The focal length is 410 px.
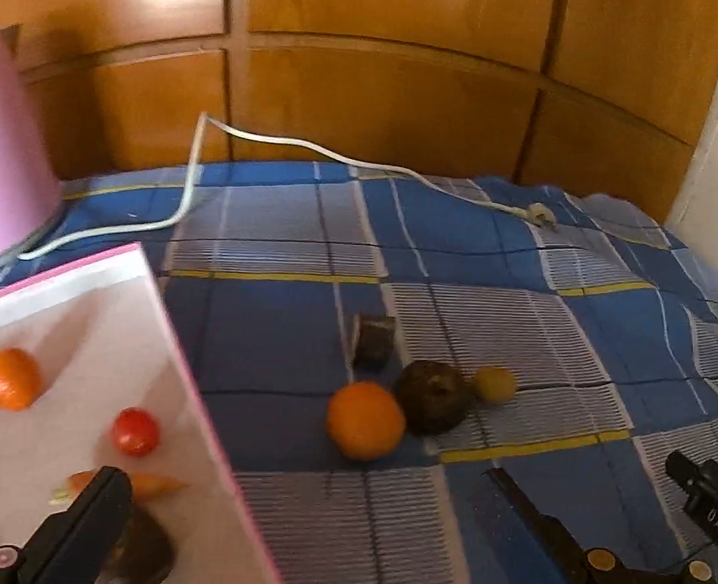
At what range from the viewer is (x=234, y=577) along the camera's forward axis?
0.456 feet

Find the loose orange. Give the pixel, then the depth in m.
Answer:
(365, 419), 0.187 m

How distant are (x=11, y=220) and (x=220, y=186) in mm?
215

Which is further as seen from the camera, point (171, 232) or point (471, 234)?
point (471, 234)

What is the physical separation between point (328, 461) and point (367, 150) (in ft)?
1.278

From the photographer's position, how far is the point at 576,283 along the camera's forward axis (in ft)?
1.194

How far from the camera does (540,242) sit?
0.376 metres

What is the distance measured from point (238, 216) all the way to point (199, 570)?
29.7cm

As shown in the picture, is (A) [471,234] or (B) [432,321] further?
(A) [471,234]

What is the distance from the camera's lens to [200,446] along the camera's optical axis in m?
0.184

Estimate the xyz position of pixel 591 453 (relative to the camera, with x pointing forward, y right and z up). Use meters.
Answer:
(0.227, 0.159, -0.099)

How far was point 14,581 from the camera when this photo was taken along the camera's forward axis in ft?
0.131

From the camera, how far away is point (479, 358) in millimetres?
277

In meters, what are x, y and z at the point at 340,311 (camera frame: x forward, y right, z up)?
(0.290, -0.013, -0.013)

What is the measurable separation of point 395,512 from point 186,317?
18.1 centimetres

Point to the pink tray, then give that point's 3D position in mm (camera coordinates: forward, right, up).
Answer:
[210,529], at (154, -65, -106)

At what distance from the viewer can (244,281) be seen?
296 millimetres

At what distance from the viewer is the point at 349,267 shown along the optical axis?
32.9 cm
